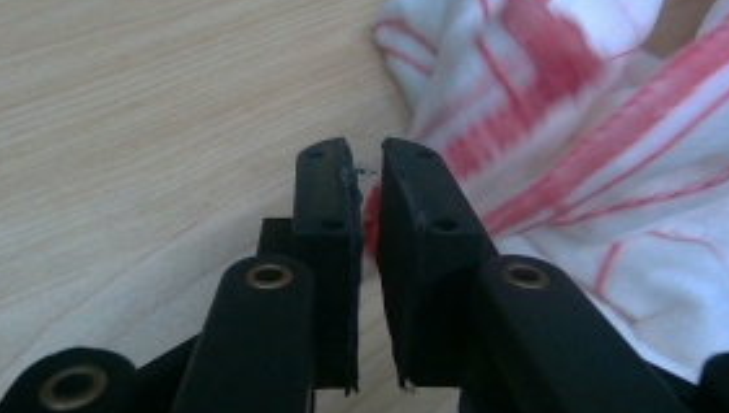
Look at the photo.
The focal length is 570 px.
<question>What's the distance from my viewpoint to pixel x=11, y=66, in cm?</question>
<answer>16.7 cm</answer>
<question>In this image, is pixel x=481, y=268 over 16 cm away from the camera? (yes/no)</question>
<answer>no</answer>
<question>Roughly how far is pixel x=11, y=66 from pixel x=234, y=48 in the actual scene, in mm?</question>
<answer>72 mm</answer>
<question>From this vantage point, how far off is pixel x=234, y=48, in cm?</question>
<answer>17.6 cm</answer>
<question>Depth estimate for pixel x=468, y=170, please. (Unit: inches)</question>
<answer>5.3 in</answer>
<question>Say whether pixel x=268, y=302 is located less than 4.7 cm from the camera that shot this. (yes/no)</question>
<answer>no</answer>
